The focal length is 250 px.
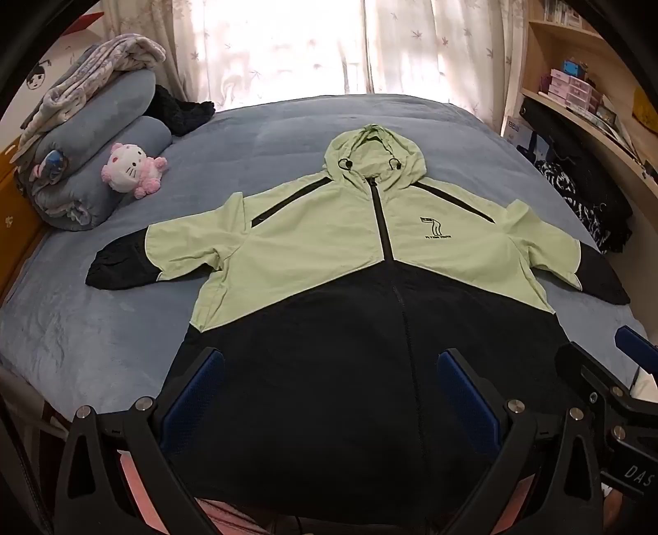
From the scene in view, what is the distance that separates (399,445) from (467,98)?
1536 mm

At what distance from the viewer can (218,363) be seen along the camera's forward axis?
0.337ft

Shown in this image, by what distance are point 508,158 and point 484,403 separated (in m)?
0.92

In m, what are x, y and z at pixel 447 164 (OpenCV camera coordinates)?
(0.325, -0.311, 0.579)

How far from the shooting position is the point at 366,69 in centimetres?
97.1

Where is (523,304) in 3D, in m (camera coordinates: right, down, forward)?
(0.297, 0.039, 0.298)

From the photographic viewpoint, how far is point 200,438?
209 millimetres

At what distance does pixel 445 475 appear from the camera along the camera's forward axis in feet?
0.56

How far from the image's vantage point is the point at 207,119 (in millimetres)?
953

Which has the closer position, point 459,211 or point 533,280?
point 533,280

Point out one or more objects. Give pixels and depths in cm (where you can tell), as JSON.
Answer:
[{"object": "sleeve", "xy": [123, 264], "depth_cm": 41.1}, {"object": "blue bed cover", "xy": [103, 338]}, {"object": "jacket", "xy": [329, 255], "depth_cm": 39.2}]

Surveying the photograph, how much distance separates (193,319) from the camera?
1.021ft

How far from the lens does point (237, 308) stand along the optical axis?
0.33m

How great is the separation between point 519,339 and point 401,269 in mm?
204

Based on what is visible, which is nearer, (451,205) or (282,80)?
(451,205)

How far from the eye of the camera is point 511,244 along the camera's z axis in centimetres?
36.7

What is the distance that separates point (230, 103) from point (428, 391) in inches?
60.65

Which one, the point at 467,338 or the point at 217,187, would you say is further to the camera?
the point at 217,187
